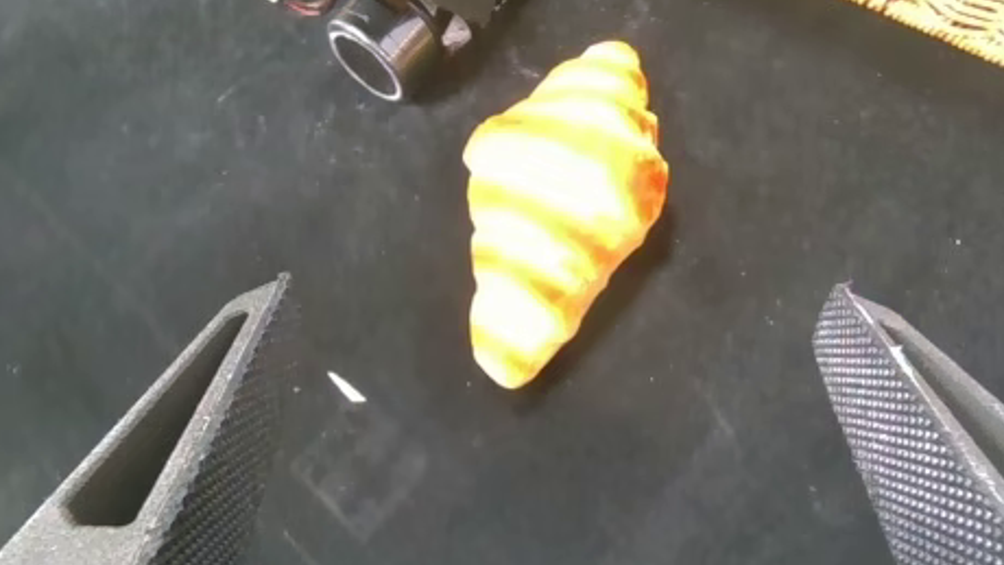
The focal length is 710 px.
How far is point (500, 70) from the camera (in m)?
0.34
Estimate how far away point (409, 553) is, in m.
0.29
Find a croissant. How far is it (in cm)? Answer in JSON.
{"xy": [562, 217], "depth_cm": 26.9}
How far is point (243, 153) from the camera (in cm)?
36.7
